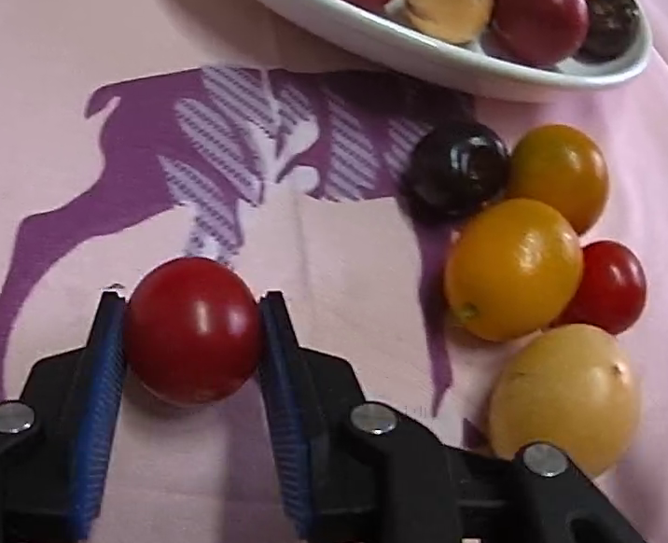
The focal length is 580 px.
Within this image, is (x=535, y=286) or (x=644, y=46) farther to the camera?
(x=644, y=46)

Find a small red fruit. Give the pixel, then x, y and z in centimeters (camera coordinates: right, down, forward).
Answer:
[609, 288], at (8.3, 0.8, 15.7)

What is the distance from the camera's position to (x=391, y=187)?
0.180 metres

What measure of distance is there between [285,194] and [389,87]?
0.221 ft

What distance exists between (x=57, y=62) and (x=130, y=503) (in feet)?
0.465

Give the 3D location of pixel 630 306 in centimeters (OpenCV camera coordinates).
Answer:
(9.1, 1.4, 15.9)

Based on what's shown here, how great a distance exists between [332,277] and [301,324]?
17mm

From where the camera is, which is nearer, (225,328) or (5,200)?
(225,328)

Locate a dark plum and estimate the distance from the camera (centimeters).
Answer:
(460, 167), 16.4 centimeters

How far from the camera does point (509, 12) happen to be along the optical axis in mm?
206

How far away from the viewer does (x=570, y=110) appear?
0.234 meters

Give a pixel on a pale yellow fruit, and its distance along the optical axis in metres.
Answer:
(564, 400), 0.123 metres

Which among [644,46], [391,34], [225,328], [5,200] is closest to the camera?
[225,328]

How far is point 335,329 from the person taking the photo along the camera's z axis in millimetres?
150

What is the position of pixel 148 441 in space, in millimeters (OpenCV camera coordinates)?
(-39, 39, 121)

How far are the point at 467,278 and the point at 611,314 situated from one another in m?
0.052

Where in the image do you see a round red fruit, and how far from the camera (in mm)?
(194,358), 106 mm

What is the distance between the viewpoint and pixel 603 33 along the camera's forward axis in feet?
0.743

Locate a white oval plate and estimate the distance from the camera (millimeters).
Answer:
[385, 41], 166 millimeters

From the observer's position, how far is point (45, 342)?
0.123 metres

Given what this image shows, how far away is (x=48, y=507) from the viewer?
6.5 centimetres

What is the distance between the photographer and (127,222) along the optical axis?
146 millimetres
